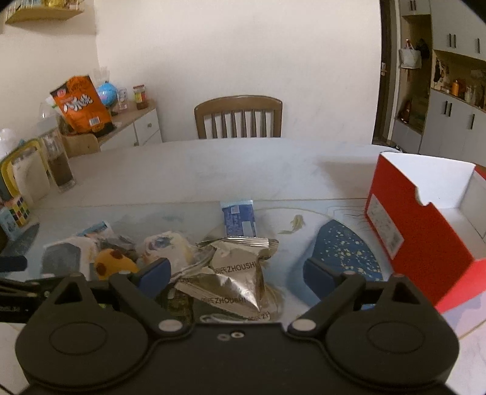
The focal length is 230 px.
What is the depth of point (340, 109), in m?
1.112
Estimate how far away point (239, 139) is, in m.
0.611
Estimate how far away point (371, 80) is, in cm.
97.6
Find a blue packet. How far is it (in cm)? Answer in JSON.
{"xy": [238, 219], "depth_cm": 32.0}
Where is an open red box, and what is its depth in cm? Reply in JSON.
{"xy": [425, 231], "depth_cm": 18.0}
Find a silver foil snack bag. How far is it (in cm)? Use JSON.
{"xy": [234, 273], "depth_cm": 21.9}
